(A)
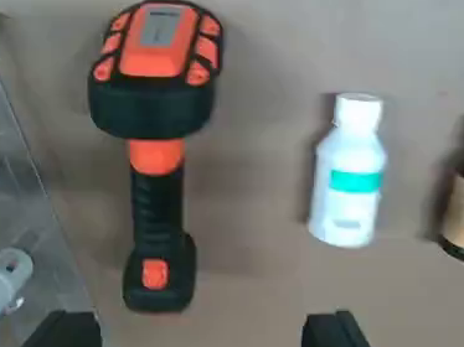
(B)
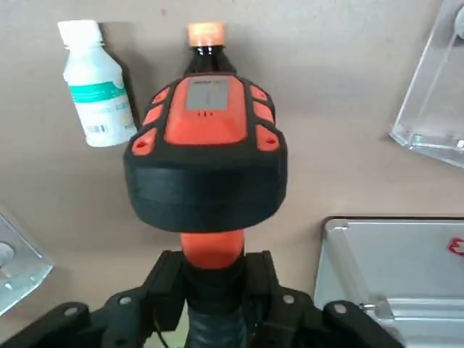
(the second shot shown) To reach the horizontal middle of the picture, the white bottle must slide right.
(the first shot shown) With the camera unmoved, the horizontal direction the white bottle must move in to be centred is left.
